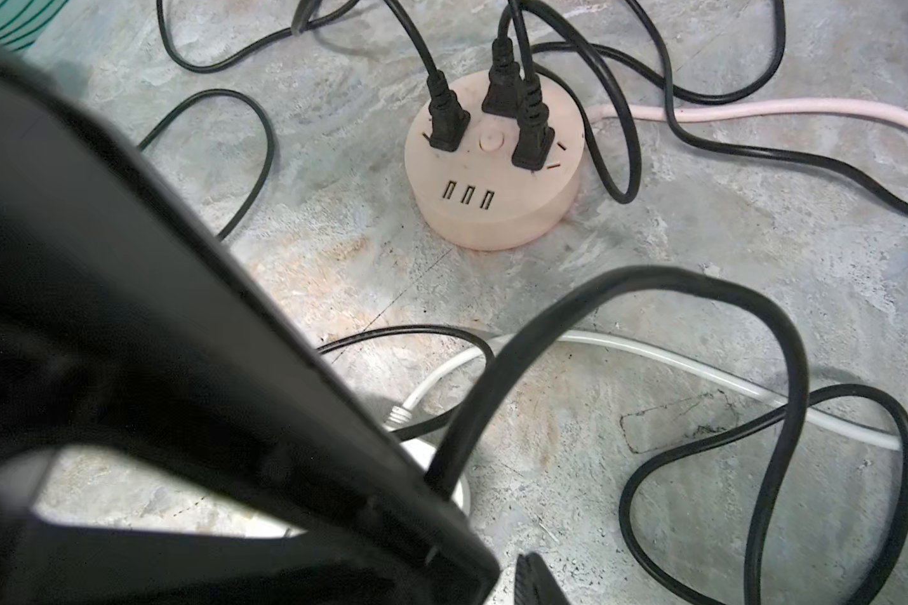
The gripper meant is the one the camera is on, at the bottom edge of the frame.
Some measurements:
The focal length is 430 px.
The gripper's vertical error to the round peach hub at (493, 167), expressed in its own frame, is 5.7 cm up.
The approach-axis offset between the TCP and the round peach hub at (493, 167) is 20.3 cm.
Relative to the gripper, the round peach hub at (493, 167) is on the right.
